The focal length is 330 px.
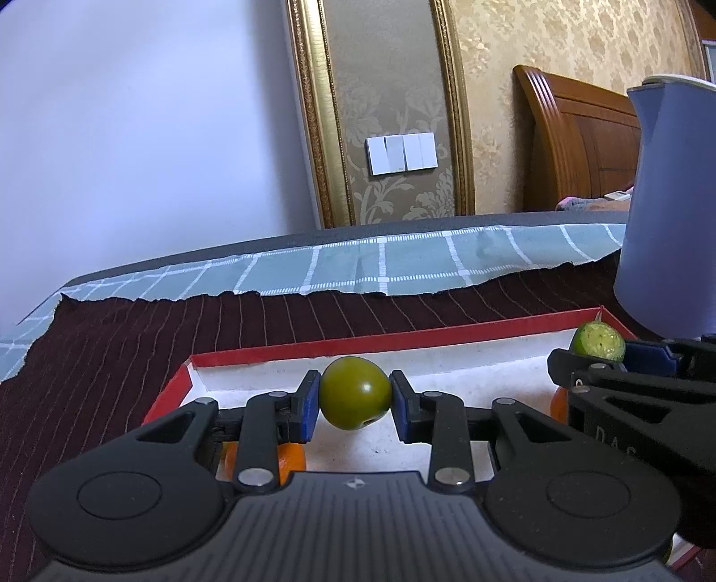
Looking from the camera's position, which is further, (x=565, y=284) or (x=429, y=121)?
(x=429, y=121)

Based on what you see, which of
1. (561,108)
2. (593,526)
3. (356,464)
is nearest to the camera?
(593,526)

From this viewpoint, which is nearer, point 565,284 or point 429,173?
point 565,284

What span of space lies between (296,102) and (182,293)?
1.697 ft

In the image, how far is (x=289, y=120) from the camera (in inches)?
28.45

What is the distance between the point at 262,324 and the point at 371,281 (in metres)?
0.128

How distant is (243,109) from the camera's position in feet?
2.249

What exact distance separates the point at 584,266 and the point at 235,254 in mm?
497

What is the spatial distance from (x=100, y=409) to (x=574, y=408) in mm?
334

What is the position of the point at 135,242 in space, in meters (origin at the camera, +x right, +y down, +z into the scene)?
(-0.586, -0.148, 0.750)

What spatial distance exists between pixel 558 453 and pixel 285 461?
0.126m

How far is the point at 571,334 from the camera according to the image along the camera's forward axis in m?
0.212

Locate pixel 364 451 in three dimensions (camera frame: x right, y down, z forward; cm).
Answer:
(0.5, 8.7, 17.8)

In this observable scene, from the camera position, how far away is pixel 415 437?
0.330 feet

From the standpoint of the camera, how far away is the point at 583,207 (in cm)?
75.9

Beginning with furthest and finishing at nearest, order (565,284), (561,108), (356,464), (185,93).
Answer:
(561,108) > (185,93) > (565,284) > (356,464)

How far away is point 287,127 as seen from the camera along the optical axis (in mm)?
730

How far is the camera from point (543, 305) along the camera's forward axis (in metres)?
0.276

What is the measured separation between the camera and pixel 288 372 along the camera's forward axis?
0.225 meters

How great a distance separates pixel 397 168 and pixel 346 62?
0.285 m

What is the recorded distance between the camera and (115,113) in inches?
23.38

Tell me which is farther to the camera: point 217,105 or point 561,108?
point 561,108

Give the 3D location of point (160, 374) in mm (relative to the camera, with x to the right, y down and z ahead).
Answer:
(-175, 69, 260)
